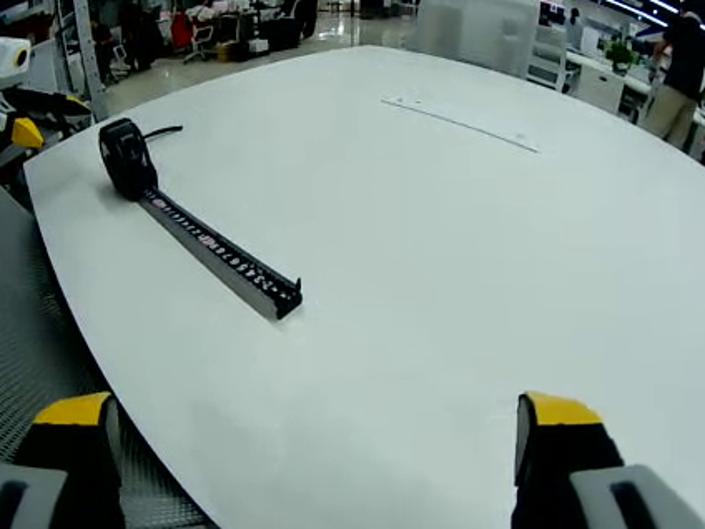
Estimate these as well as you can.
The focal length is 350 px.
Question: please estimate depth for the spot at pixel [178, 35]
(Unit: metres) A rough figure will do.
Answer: approx. 3.77 metres

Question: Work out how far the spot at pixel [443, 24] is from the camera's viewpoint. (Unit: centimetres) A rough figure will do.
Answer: approx. 103 centimetres

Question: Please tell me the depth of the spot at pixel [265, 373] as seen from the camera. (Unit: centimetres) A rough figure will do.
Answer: approx. 21 centimetres

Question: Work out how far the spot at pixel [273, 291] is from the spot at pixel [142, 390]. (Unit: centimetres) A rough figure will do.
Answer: approx. 12 centimetres

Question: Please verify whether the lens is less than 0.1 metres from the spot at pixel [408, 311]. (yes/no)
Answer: no

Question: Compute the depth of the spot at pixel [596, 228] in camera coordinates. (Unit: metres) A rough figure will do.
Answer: approx. 0.34 metres

